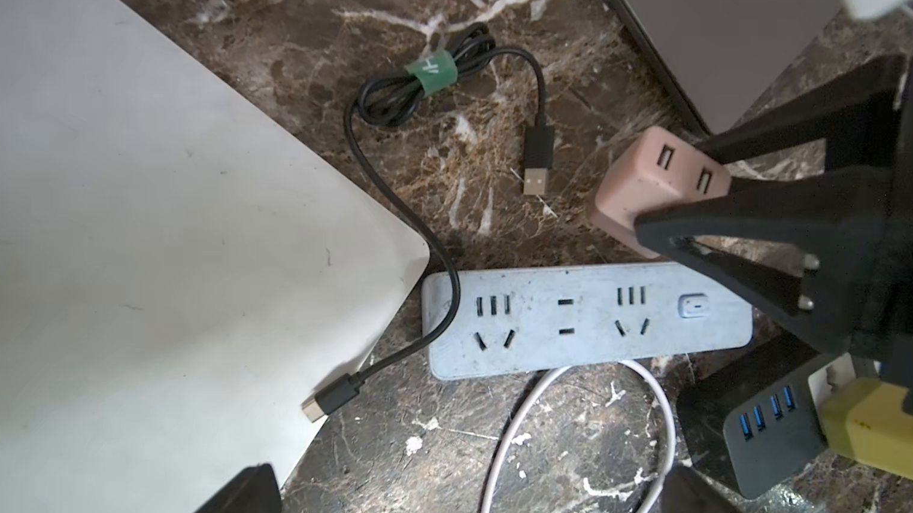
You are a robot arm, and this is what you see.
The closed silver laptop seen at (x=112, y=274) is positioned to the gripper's left.
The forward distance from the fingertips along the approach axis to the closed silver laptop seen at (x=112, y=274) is 7 cm.
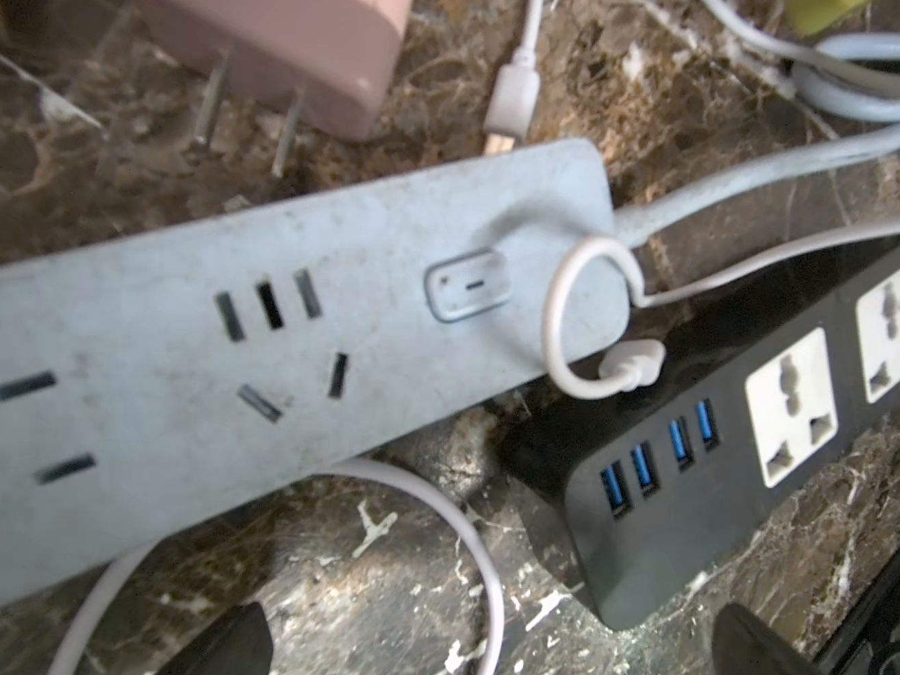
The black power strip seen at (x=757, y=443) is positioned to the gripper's right.
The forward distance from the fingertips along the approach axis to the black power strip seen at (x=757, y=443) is 4 cm.
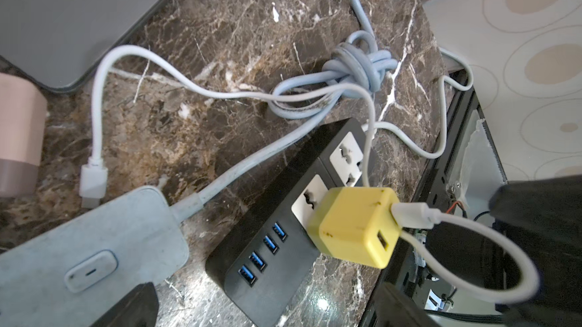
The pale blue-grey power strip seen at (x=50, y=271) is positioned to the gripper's left.
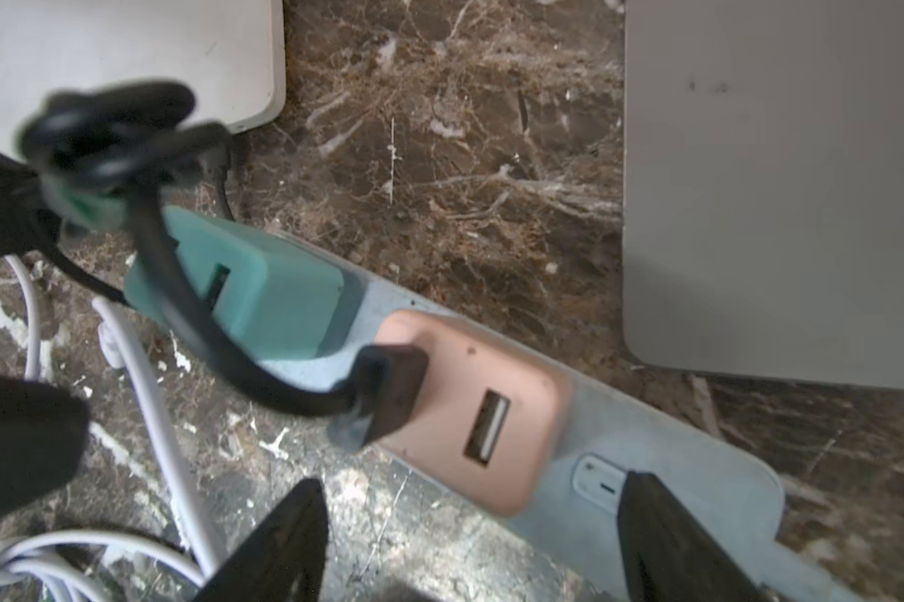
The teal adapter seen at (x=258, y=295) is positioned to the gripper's left.
